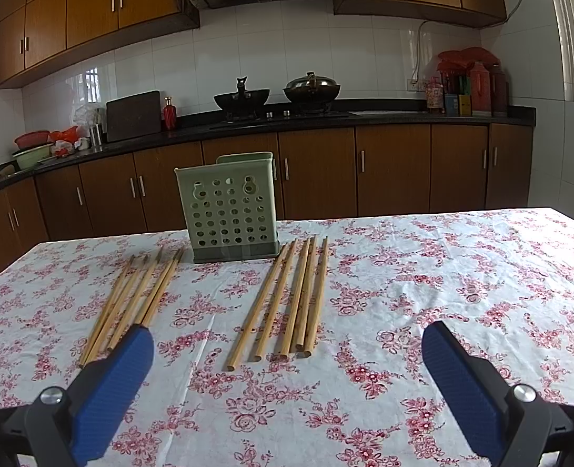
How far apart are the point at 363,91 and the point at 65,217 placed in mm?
2033

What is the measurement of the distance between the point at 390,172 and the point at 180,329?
1463mm

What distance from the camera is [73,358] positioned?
26.5 centimetres

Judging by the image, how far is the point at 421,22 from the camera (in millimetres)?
1740

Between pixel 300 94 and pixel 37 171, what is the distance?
5.322 feet

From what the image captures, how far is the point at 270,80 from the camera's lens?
1.902 m

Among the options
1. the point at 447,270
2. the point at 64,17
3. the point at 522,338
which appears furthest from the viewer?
the point at 64,17

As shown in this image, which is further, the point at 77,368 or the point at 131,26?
the point at 131,26

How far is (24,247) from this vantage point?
1.421m

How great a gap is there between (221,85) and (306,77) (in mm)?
621

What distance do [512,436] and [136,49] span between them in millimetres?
2434

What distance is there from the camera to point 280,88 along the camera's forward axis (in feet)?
6.290

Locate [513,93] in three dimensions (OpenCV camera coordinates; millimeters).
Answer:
(1468, -911, 1575)

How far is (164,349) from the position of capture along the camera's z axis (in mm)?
286

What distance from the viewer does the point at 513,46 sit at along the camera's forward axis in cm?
142.7

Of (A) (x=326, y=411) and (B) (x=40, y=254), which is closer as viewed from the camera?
(A) (x=326, y=411)

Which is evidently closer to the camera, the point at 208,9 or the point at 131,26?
the point at 131,26

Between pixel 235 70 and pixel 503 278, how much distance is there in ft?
6.479

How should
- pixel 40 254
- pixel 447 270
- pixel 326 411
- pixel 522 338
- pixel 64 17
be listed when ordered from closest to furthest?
pixel 326 411, pixel 522 338, pixel 447 270, pixel 40 254, pixel 64 17

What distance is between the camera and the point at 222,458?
0.585 feet

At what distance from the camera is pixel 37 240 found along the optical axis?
153.5 cm

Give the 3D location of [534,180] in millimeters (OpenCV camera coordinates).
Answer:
(1503, -325, 1523)

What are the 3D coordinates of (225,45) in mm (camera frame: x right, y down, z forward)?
(-394, -1213, 1806)
